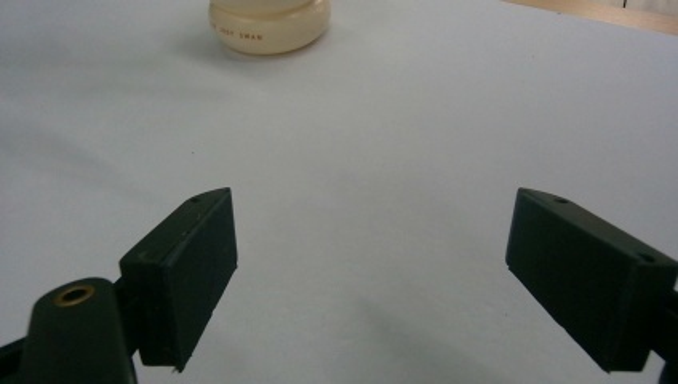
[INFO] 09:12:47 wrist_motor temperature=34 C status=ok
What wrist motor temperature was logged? 34 C
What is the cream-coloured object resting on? The cream-coloured object is resting on a plain white surface.
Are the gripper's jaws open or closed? The gripper's jaws are open, with a wide gap between them.
Measure how far point column 147, row 223 and the jar at column 269, row 24 are from each other. Give it in centimetres. 16.7
Determine the distance from point column 557, row 128 to point column 23, row 236. Give it in centimetres. 31.2
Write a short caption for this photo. A robot gripper's two dark jaws reach over a white surface with a round cream-coloured object near the top.
